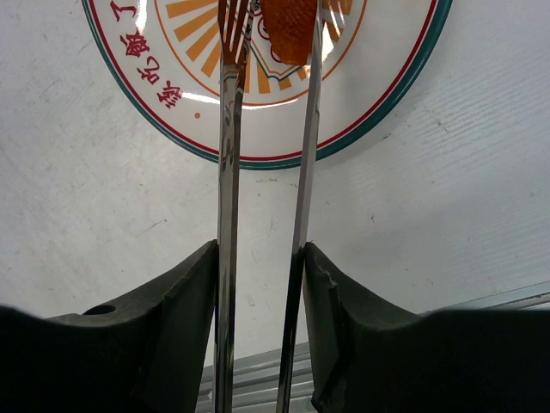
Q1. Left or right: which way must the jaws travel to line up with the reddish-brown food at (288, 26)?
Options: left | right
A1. right

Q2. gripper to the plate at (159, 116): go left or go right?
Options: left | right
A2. left

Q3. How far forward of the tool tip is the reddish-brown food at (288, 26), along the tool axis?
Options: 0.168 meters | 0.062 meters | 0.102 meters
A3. 0.102 meters

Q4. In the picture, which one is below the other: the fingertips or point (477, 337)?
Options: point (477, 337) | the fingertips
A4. point (477, 337)

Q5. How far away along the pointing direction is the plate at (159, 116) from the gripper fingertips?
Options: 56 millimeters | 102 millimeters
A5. 102 millimeters

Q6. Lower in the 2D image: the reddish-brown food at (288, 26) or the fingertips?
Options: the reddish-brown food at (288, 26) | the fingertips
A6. the fingertips

